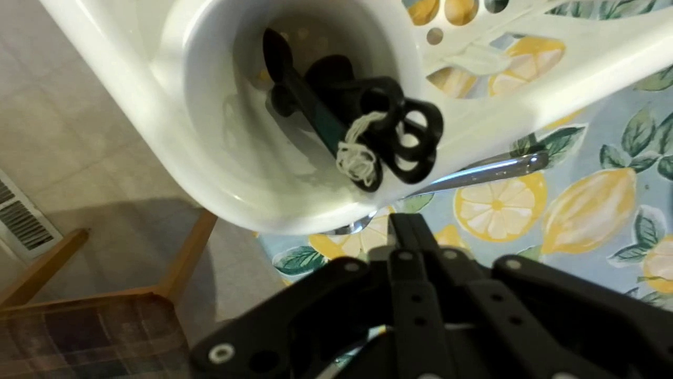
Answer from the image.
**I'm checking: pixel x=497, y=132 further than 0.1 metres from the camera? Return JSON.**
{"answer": true}

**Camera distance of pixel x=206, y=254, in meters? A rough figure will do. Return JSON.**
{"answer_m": 1.19}

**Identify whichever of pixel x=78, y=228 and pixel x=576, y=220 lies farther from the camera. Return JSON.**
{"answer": "pixel x=78, y=228"}

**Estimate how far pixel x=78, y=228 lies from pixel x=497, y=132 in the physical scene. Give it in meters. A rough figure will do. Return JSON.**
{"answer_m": 1.28}

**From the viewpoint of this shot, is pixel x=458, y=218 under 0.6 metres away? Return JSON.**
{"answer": true}

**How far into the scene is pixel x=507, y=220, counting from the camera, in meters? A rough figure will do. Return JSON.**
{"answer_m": 0.32}

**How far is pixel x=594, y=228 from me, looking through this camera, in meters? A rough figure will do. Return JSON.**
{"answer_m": 0.33}

